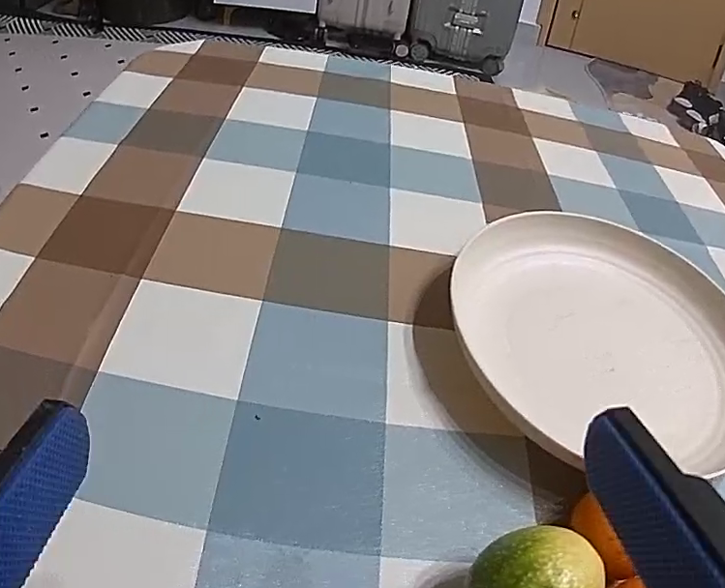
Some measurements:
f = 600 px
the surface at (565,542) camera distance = 17.8 cm.
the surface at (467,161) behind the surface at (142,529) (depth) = 25.0 cm.
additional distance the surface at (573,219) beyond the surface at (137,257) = 5.5 cm.
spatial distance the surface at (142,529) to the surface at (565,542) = 15.0 cm.
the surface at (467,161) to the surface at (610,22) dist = 221.9 cm.
